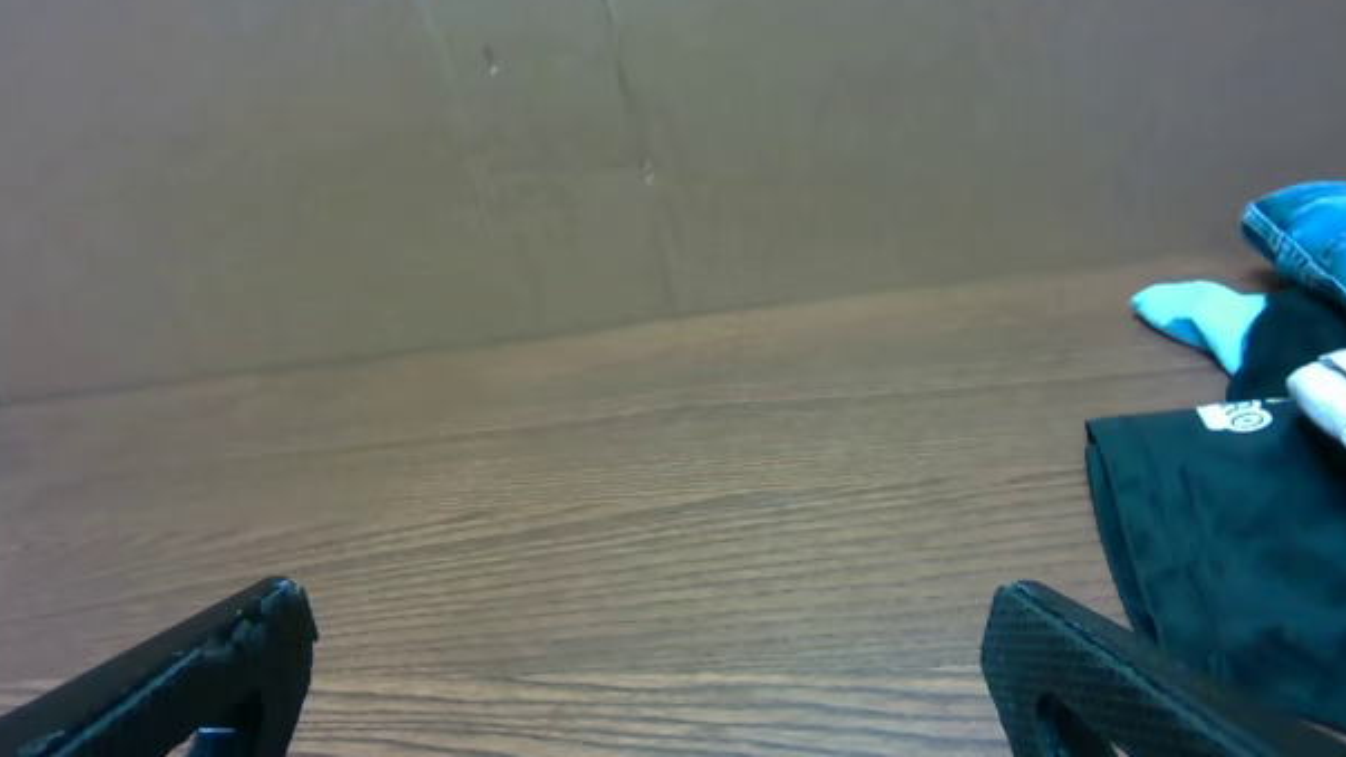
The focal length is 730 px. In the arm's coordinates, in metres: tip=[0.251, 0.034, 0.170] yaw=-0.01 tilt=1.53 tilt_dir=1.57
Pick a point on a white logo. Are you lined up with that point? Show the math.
White logo: at (1242, 418)
Spot straight below the gripper: below the picture
Offset right in the picture ≈ 0.253 m
Offset up in the picture ≈ 0.225 m
Picture right, in the arm's axes = (cos(yaw), sin(yaw)) = (cos(-0.01), sin(-0.01)) = (1.000, -0.010)
Picture up, in the arm's axes = (-sin(yaw), cos(yaw)) = (0.010, 1.000)
Move = offset right · picture right + offset up · picture up = 0.253 · (1.000, -0.010) + 0.225 · (0.010, 1.000) = (0.255, 0.222) m
New position = tip + move = (0.251, 0.034) + (0.255, 0.222) = (0.506, 0.256) m
Length of the move = √(0.255² + 0.222²) = 0.338 m
Lined up (within 0.02 m)? 0.338 ≥ 0.02, so no
